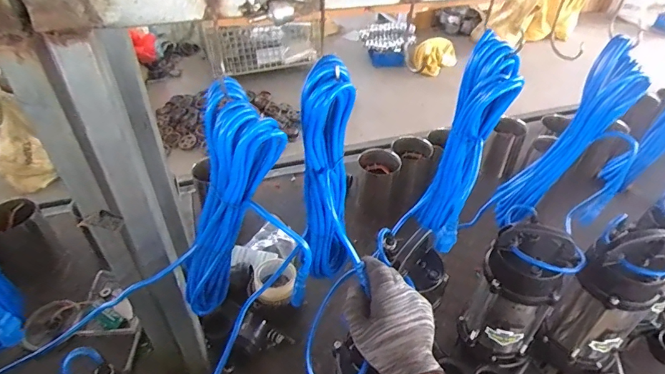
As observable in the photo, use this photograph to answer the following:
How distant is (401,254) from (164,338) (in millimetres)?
611

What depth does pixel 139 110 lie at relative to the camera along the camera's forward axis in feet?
2.29

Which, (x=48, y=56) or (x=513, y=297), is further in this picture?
(x=513, y=297)

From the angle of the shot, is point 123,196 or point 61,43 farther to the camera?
point 123,196

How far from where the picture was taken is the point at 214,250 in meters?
0.57

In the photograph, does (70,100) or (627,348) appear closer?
(70,100)

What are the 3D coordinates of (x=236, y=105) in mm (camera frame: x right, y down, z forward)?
(-100, -84, 435)

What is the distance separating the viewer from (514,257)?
2.286ft

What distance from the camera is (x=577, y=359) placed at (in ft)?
2.69

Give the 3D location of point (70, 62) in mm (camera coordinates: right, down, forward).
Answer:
(-261, -125, 418)

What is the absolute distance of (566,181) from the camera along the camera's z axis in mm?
1239

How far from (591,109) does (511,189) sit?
0.20m

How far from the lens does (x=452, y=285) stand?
3.485ft

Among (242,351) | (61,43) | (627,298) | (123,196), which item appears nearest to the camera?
(61,43)

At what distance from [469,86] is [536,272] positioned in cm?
33.6

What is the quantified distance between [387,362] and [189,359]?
449mm

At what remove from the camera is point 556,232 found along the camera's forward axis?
0.68 m

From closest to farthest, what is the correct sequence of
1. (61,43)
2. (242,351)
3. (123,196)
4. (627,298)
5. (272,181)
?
(61,43) < (123,196) < (627,298) < (242,351) < (272,181)

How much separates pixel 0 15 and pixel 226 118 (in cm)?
22.8

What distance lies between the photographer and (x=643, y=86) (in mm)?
588

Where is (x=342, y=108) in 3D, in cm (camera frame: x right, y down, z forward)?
(1.1, -9.2, 49.0)

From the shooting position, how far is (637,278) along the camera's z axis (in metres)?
0.67

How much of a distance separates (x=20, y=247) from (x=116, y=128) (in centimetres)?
83.4
